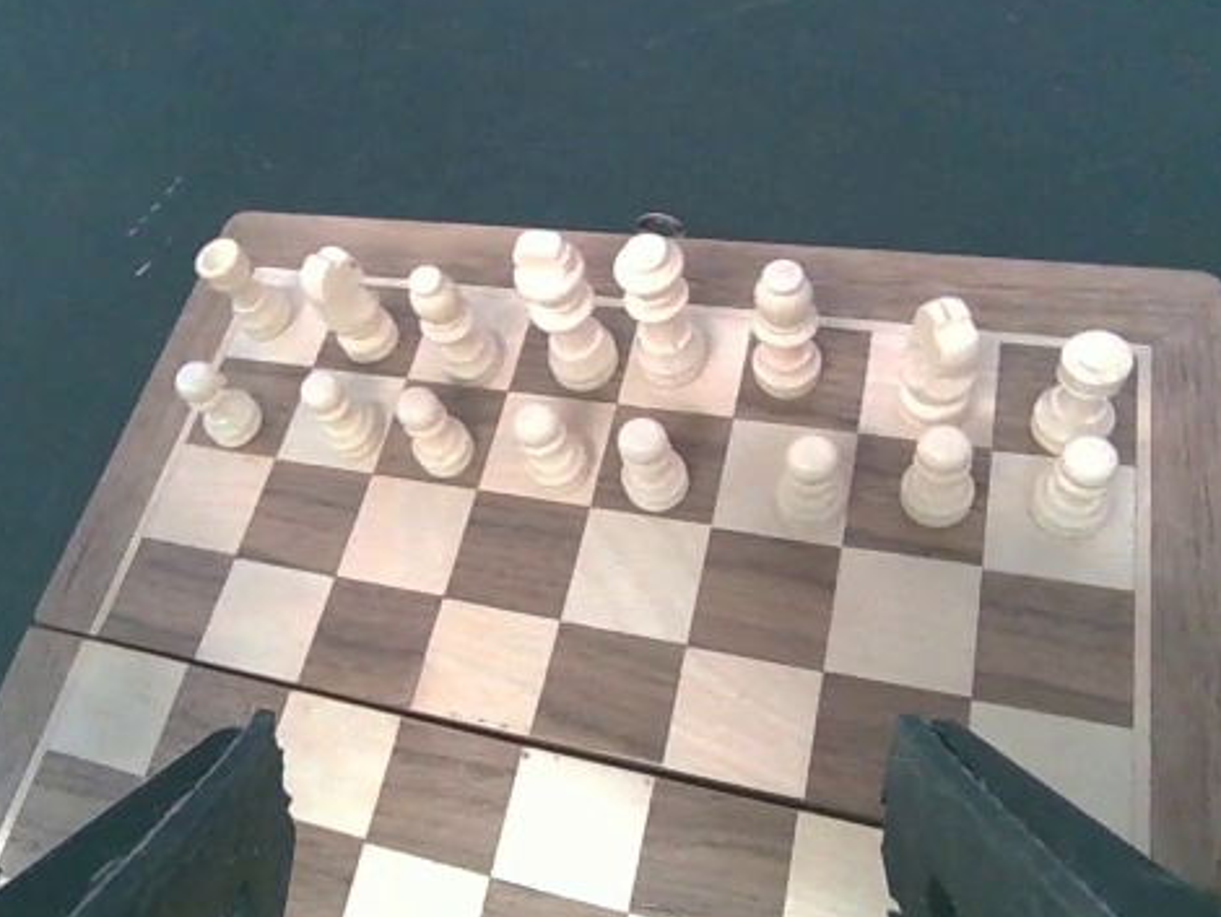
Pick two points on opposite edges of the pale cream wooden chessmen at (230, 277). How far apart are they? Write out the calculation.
Actual span ≈ 3.2 cm
Edge pixels: (202, 249), (281, 328)
Span in the image = √((281 - 202)² + (328 - 249)²) = 112 px
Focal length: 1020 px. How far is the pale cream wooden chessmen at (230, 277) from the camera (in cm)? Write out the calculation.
Depth = focal length · actual span / span in the image = 1020 · 3.2 / 112 = 29.1 cm
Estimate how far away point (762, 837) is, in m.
0.209
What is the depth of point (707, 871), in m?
0.209
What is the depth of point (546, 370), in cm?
27.7
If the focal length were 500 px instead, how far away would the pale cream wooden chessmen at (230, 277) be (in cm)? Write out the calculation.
Depth = focal length · actual span / span in the image = 500 · 3.2 / 112 = 14.3 cm
